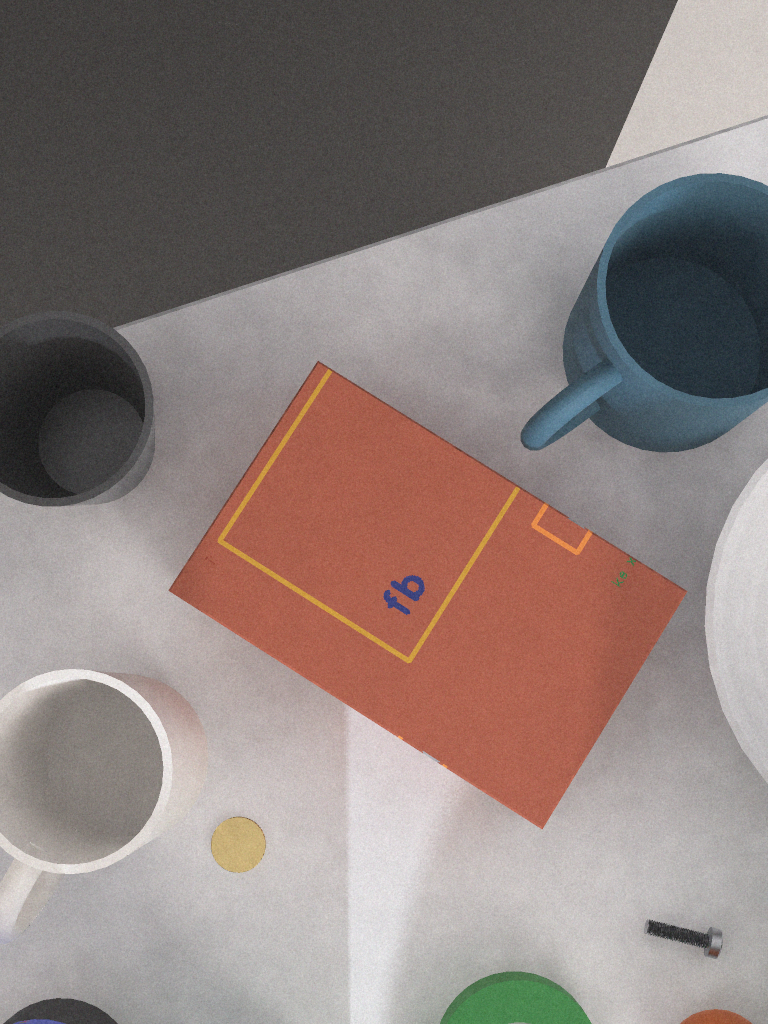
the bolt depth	59 cm
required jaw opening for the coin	2 cm
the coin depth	60 cm
